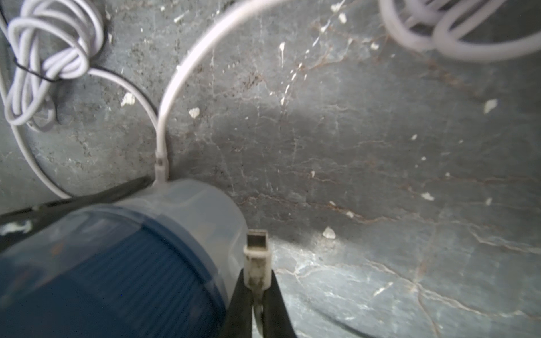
Quick one: depth of the white plug at (257, 254)? No need to be exact. Answer: 73 mm
Measure the straight-line distance from the white plug at (257, 254) to pixel (199, 141). No need to be exact. Answer: 83 mm
I want to know how far pixel (199, 141) is from the camera. No need to be exact. Answer: 126 mm
Find the distance between pixel (258, 286) and the camera. No need to be exact. Answer: 77 mm
